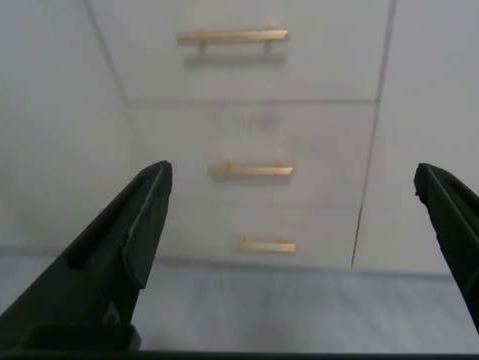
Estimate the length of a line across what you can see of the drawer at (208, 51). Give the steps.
Real span: about 39.0 cm
Edges: (109, 51), (381, 51)
Span in the image = 381 - 109 = 272 px
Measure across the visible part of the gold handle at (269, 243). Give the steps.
Real span: about 13.9 cm
Edges: (236, 243), (294, 244)
Span in the image = sqrt((294 - 236)^2 + (244 - 243)^2) = 58 px
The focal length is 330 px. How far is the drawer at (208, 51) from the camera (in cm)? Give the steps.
Depth = focal length * real span / span in the image = 330 * 39.0 / 272 = 47.3 cm
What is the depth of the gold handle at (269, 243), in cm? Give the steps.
Depth = focal length * real span / span in the image = 330 * 13.9 / 58 = 79.1 cm
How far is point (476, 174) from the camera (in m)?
0.564
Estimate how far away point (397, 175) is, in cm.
58.2
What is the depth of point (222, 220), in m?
0.727
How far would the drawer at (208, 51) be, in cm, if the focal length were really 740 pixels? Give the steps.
Depth = focal length * real span / span in the image = 740 * 39.0 / 272 = 106.1 cm
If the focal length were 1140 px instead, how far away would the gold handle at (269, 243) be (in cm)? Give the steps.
Depth = focal length * real span / span in the image = 1140 * 13.9 / 58 = 273.2 cm
